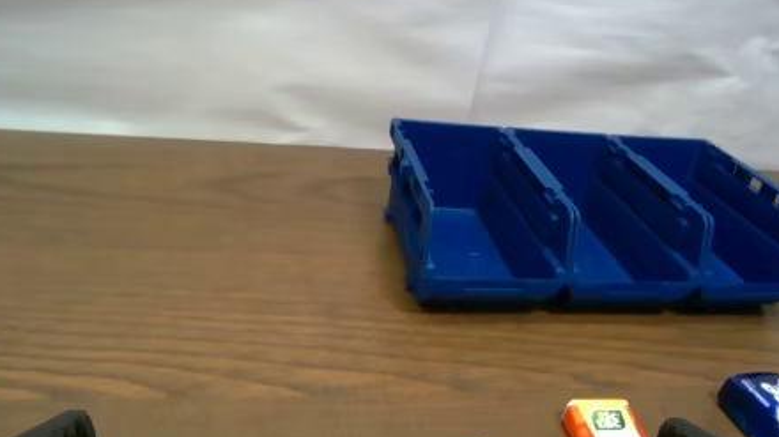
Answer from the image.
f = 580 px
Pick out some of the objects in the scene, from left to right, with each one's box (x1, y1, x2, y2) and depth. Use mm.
1. blue plastic bin: [386, 120, 575, 303], 505 mm
2. blue plastic bin: [515, 129, 712, 304], 447 mm

